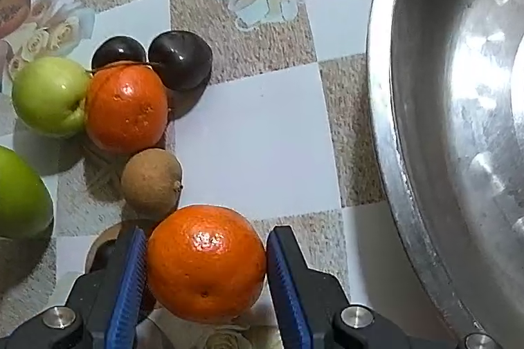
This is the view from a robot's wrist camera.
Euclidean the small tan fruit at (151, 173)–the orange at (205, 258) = 0.055m.
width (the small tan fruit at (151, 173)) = 0.023m.
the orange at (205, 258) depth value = 0.111m.
